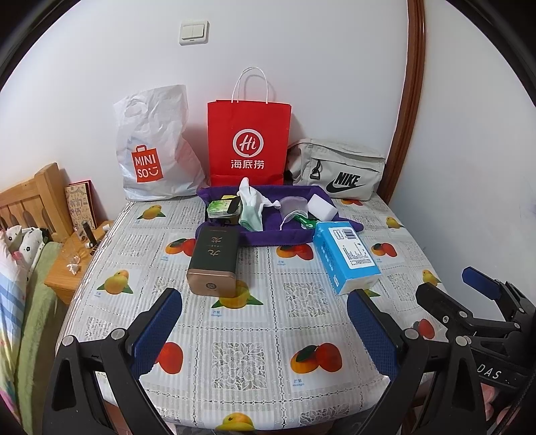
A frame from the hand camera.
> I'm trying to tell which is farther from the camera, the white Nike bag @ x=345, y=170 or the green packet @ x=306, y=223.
The white Nike bag is the farther one.
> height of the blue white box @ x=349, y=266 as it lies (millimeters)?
Its top is 61 mm up.
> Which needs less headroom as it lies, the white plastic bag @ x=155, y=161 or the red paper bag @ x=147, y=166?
The red paper bag is less tall.
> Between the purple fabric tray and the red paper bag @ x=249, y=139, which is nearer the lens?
Looks like the purple fabric tray.
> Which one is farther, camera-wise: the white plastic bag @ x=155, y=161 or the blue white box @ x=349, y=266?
The white plastic bag.
